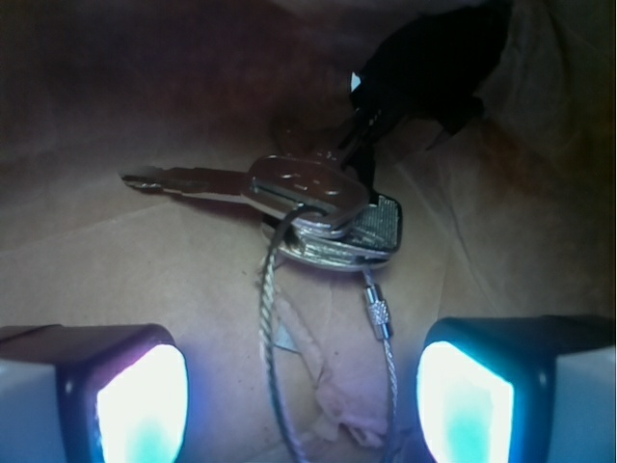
The camera sees the keys @ x=323, y=204 at a depth of 69 millimeters.
The distance of point x=271, y=397 from the keys @ x=323, y=204 is about 44 millimeters.
Point x=243, y=352 is at a depth of 72 millimeters.
As far as I can tell, point x=138, y=277 is 75 millimeters from the camera.
The scene depth at point x=275, y=164 is 78 millimeters.
Measured point to point, point x=138, y=277 and point x=603, y=204 are 113 millimeters apart.
The distance from the camera to point x=212, y=358 is 70 millimeters.
